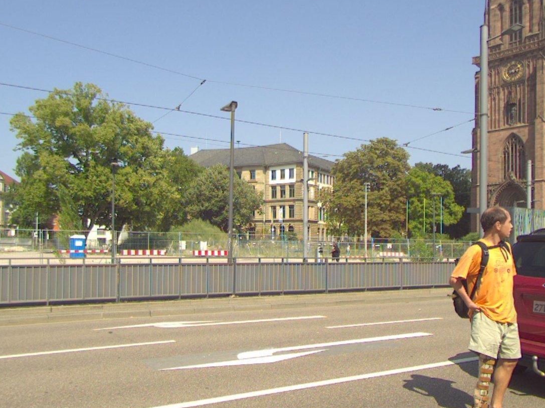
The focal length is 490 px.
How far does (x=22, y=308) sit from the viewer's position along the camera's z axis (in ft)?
30.5

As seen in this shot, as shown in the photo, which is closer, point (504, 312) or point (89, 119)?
point (504, 312)

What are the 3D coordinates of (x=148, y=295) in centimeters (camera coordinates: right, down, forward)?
(-284, 200, 1107)

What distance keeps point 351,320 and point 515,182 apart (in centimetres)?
8187

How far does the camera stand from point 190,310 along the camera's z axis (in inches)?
409

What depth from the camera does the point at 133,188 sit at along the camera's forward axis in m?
61.3

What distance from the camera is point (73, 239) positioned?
45679mm

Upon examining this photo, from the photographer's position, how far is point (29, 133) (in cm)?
5693

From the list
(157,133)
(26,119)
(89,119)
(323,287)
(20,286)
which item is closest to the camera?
(20,286)

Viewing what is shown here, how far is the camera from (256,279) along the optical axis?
1239 cm

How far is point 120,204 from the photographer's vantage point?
71.4 metres

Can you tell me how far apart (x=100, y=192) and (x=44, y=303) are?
54450 mm

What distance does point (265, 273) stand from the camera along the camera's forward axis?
12.5 metres

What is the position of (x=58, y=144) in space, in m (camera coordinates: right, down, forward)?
(-26.47, -6.98, 60.25)

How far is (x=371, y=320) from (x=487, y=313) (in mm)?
5185

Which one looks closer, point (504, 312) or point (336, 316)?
point (504, 312)

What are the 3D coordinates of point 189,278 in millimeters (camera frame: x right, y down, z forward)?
(-1928, 1667, 11376)

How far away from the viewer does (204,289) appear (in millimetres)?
11501

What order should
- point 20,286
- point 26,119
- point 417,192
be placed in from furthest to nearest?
1. point 417,192
2. point 26,119
3. point 20,286

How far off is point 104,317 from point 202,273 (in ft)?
9.37

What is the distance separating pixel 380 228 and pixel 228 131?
68918 millimetres

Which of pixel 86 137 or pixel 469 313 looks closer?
pixel 469 313

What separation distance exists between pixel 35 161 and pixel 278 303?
2255 inches
